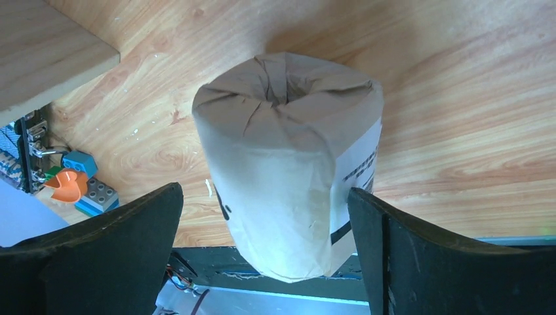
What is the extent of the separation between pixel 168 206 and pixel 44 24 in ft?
0.71

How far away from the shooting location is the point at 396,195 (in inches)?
9.42

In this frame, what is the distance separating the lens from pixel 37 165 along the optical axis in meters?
0.43

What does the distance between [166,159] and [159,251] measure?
0.763 ft

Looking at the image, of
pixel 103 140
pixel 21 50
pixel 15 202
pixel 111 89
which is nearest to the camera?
pixel 21 50

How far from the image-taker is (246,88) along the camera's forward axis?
0.15 meters

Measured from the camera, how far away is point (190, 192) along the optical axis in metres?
0.36

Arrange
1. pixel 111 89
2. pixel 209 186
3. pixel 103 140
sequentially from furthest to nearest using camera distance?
pixel 103 140 → pixel 209 186 → pixel 111 89

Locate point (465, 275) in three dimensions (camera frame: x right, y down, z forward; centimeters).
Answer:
(3.9, 2.4, 5.7)

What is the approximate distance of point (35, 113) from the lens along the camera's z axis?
1.111ft

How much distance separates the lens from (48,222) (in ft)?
2.26

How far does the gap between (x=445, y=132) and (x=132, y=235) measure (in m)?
0.19

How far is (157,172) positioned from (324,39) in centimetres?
27.8

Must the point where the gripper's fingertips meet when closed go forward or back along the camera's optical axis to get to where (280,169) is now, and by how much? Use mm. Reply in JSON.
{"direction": "back", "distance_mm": 23}

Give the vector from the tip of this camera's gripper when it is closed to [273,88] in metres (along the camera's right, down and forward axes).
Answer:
(0.005, -0.057, 0.014)

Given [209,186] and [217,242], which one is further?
[217,242]

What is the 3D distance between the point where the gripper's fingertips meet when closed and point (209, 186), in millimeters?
202

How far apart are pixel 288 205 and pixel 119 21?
21.3cm

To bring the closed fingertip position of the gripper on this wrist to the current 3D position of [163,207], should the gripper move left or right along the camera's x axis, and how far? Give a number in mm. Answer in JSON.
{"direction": "left", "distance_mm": 44}

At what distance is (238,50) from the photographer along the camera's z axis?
0.21 metres

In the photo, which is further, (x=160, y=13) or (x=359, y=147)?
(x=160, y=13)

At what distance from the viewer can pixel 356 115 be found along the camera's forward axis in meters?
0.13

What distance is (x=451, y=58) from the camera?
160 millimetres

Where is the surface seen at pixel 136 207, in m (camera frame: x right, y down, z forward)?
(-0.053, 0.020, 0.107)

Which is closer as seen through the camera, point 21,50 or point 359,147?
point 359,147

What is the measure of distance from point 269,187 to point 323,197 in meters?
0.03

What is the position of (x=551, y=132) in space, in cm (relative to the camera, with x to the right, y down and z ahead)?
(16.4, -1.4, 16.5)
